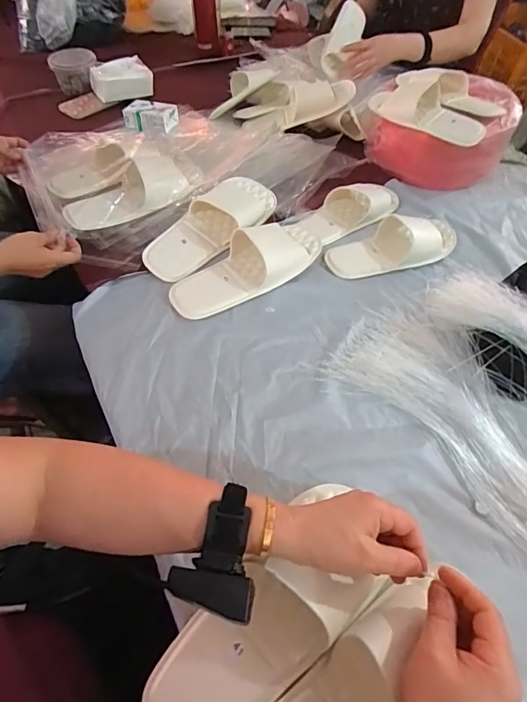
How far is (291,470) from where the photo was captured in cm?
51.9

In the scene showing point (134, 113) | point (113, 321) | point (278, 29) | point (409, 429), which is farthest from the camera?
point (278, 29)

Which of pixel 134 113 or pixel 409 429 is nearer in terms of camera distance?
pixel 409 429

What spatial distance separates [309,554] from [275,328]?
1.077 ft

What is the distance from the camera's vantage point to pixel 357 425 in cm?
55.8

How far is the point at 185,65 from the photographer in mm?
1157

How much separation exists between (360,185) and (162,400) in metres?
0.567

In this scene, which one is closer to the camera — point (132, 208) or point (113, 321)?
point (113, 321)

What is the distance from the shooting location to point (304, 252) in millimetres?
706

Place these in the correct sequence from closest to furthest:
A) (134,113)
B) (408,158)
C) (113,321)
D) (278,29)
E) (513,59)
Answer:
1. (113,321)
2. (408,158)
3. (134,113)
4. (278,29)
5. (513,59)

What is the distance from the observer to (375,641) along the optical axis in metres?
0.377

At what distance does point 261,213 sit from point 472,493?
0.538m

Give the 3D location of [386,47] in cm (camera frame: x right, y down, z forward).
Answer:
(31.1, -77.1, 104.0)

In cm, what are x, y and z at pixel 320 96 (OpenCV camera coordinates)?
(12.4, -55.7, 90.3)

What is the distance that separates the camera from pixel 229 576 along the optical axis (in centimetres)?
37.3

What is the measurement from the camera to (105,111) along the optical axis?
994 mm

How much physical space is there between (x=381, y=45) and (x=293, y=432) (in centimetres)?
102.6

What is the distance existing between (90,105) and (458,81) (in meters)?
0.843

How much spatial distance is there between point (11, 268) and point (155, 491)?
0.439m

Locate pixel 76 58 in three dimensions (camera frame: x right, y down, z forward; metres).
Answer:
(-0.471, -0.736, 1.010)

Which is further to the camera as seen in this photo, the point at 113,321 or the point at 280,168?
the point at 280,168

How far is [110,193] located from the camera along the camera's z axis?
2.505 feet

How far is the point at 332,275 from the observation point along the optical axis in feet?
2.340
